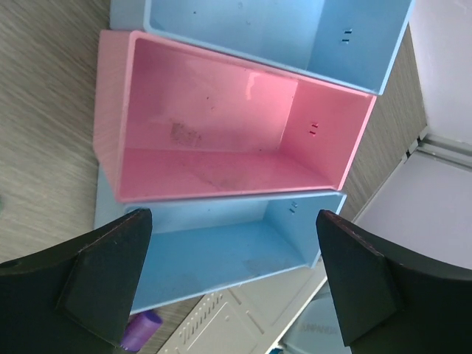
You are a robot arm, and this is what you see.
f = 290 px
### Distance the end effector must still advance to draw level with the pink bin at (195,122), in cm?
8.8 centimetres

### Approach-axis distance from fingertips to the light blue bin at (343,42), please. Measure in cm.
13.9 centimetres

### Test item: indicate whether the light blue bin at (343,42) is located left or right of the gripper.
right

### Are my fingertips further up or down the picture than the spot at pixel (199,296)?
up

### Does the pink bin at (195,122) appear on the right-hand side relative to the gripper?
no

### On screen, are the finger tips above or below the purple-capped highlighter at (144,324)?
above

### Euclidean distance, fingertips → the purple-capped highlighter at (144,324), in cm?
17.3 centimetres

